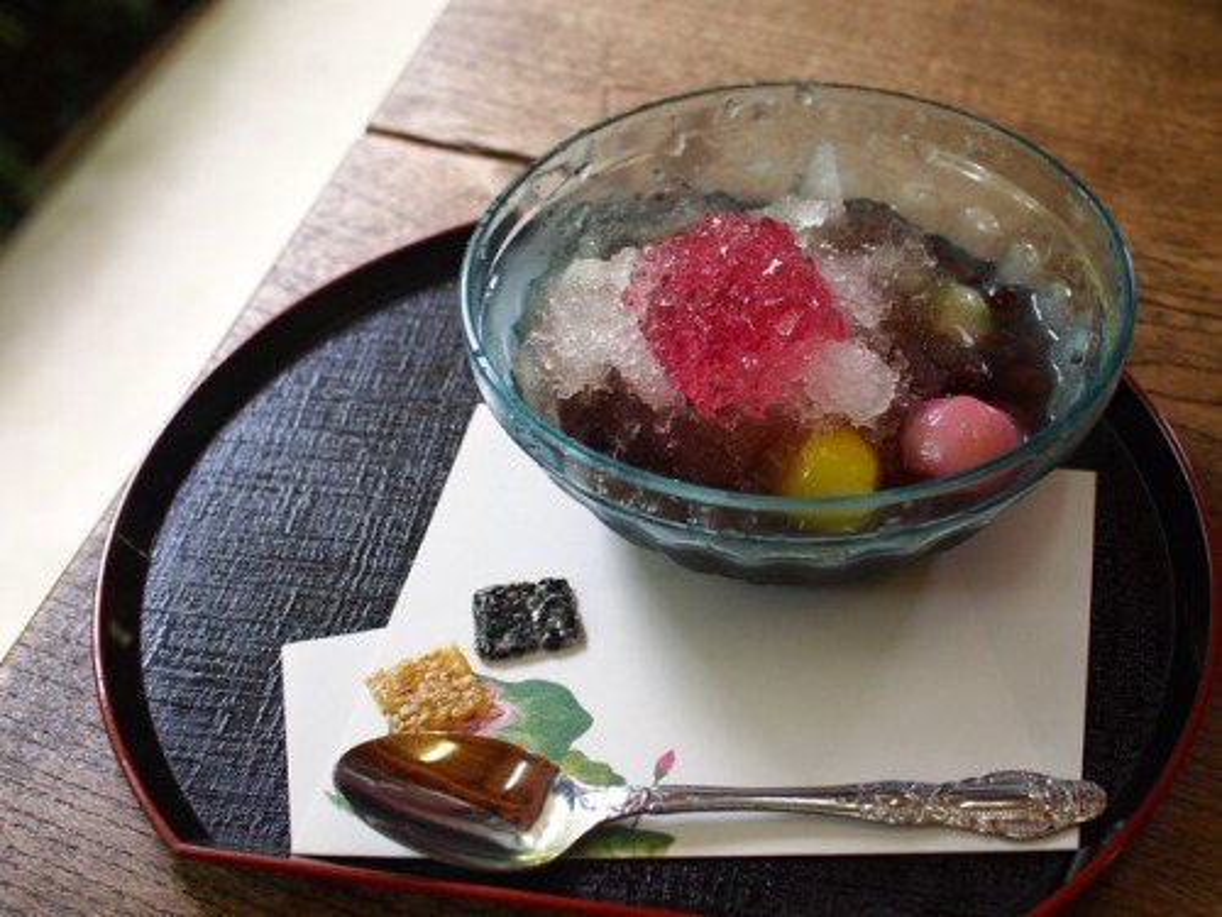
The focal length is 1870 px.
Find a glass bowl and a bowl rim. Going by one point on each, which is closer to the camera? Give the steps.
Glass bowl: pixel (795, 167), depth ≈ 42.2 cm
Bowl rim: pixel (753, 497), depth ≈ 32.7 cm
Comparison: 32.7 < 42.2
Closer: bowl rim
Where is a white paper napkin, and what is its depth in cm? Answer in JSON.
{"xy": [739, 659], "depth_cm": 35.9}
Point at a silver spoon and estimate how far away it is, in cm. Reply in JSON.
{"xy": [560, 808], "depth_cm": 33.4}
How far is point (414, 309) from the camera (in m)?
0.44
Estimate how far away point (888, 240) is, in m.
0.39
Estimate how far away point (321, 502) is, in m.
0.40
